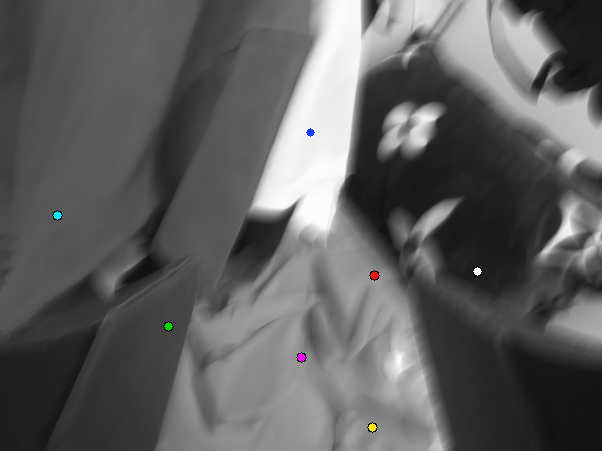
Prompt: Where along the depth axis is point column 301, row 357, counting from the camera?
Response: 307 millimetres

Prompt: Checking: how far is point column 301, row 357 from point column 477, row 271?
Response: 382 millimetres

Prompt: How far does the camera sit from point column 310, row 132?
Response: 225 millimetres

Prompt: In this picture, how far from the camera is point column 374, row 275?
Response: 663 millimetres

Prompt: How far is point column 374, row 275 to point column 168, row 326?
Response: 573 millimetres

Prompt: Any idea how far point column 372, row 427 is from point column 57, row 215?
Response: 268 millimetres

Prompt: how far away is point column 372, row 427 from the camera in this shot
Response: 275 millimetres

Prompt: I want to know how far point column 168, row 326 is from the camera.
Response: 118 millimetres

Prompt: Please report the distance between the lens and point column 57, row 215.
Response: 238 millimetres

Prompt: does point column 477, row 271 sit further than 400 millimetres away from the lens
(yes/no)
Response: yes

